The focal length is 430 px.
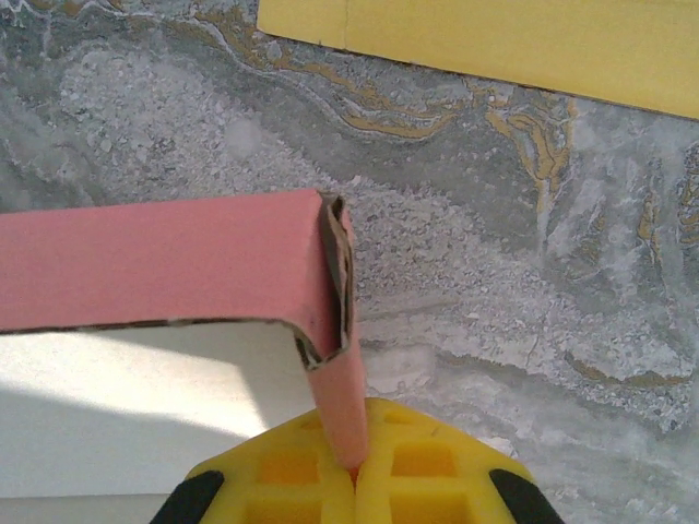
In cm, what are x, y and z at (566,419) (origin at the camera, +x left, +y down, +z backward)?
(-7.2, 5.3, -14.2)

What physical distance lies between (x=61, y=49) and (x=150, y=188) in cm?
5.4

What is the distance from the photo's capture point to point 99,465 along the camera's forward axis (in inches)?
5.50

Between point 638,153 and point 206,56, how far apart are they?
0.138 metres

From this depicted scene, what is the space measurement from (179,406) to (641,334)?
0.472 ft

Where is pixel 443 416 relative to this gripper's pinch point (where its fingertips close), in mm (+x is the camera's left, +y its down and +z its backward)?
(-31, 17, -52)

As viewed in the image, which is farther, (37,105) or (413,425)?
(37,105)

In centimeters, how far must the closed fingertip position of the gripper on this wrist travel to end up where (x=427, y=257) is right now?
6.3

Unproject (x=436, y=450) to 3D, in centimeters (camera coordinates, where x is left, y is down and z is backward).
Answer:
(-1.4, 3.1, -7.1)

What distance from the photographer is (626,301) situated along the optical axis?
0.135 meters

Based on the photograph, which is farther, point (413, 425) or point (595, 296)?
point (595, 296)

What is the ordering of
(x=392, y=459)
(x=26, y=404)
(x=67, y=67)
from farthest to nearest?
1. (x=67, y=67)
2. (x=26, y=404)
3. (x=392, y=459)

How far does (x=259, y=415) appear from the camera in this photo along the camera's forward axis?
123 millimetres

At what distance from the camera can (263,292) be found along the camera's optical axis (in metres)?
0.050

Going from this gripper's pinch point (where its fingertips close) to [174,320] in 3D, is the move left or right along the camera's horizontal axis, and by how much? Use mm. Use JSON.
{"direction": "left", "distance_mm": 21}

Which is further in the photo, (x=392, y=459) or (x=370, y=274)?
(x=370, y=274)

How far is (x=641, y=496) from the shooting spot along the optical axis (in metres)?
0.143

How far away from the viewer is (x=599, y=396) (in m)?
0.140

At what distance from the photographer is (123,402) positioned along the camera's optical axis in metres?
0.117

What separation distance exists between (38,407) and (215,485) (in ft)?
0.290

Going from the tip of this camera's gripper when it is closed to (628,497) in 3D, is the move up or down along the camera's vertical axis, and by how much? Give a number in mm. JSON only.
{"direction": "down", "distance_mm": 45}

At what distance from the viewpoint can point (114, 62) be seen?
139 mm

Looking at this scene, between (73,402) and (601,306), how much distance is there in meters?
0.160

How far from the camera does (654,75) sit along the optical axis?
12.1cm

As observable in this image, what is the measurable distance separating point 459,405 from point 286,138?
10.6cm

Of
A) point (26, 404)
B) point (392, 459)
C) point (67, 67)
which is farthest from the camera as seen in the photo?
point (67, 67)

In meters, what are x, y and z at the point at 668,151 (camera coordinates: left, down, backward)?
(-0.096, -0.034, -0.128)
